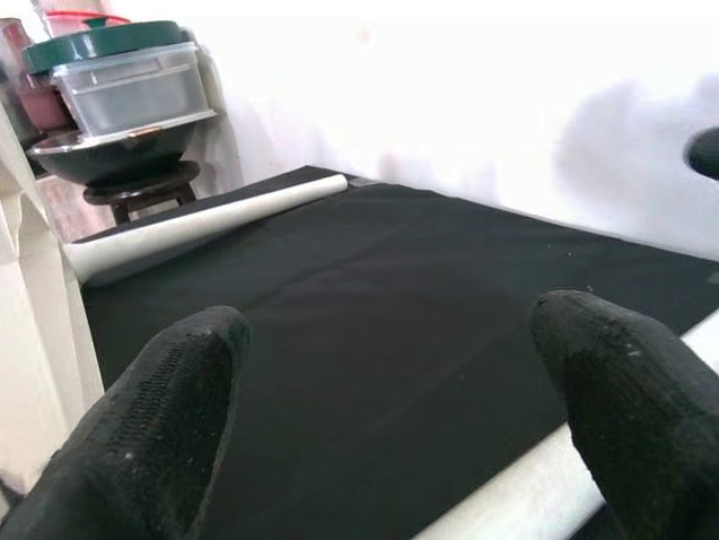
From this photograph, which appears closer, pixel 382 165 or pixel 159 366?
pixel 159 366

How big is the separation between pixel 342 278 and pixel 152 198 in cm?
81.7

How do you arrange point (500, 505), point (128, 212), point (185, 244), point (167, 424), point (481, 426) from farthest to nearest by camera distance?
point (128, 212), point (185, 244), point (481, 426), point (500, 505), point (167, 424)

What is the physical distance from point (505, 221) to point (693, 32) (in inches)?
9.30

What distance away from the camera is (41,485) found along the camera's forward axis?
56mm

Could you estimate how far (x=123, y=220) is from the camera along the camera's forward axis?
3.588 feet

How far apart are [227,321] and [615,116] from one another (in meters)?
0.45

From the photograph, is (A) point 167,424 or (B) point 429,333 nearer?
(A) point 167,424

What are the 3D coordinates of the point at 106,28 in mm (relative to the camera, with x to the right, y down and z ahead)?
(-507, -484, 923)

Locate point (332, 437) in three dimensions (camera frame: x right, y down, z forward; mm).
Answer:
(-16, 102, 280)

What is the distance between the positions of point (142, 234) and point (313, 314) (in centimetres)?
30.1

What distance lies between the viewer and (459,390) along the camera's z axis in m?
0.30

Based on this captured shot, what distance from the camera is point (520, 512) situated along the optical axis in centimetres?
20.1

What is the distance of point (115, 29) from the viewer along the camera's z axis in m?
0.93

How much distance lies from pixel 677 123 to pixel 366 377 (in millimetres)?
336

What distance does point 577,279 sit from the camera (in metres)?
0.40

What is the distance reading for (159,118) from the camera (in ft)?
3.42

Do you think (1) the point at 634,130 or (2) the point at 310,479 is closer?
(2) the point at 310,479

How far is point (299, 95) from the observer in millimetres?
833

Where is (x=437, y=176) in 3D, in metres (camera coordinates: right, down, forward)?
(0.111, -0.132, 0.650)

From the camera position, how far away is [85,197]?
1.09m

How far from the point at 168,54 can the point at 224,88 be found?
133mm

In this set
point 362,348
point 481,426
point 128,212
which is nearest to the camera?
point 481,426
